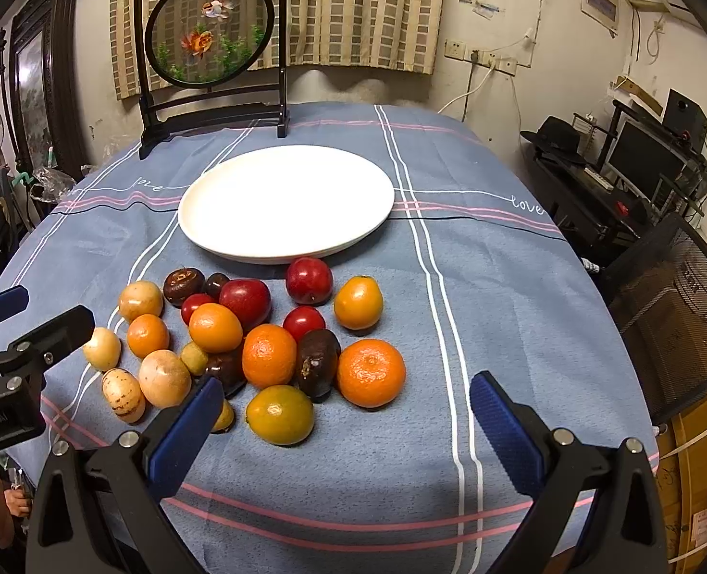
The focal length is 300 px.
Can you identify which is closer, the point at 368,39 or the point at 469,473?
the point at 469,473

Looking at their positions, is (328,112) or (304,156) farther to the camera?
(328,112)

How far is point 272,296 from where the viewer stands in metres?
0.252

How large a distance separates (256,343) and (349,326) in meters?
0.075

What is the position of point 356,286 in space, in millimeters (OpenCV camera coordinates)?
(2, 0, 220)

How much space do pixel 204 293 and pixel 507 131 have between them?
1430 millimetres

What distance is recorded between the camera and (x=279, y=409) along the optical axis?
15.7 centimetres

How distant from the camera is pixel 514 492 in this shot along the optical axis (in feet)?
0.454

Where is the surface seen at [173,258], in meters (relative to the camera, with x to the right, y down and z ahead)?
(-0.200, -0.033, 0.284)

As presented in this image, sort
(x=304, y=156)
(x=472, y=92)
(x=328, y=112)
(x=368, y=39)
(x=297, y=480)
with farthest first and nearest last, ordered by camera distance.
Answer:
1. (x=472, y=92)
2. (x=368, y=39)
3. (x=328, y=112)
4. (x=304, y=156)
5. (x=297, y=480)

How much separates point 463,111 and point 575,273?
1.093 metres

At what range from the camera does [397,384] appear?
0.176 metres

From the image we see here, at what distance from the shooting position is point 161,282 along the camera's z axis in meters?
0.254

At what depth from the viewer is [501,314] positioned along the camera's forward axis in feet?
0.808

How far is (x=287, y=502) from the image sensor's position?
13.5 cm

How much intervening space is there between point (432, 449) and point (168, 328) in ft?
0.761

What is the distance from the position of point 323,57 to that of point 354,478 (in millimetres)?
1249

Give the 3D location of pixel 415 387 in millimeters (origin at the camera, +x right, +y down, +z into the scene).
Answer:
(45, 73, 202)

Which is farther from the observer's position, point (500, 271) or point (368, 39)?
point (368, 39)

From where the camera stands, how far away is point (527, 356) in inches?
8.60

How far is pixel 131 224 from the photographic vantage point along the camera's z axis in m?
0.313

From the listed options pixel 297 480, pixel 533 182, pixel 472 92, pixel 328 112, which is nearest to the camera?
pixel 297 480

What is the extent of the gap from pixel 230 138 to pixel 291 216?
0.363 metres
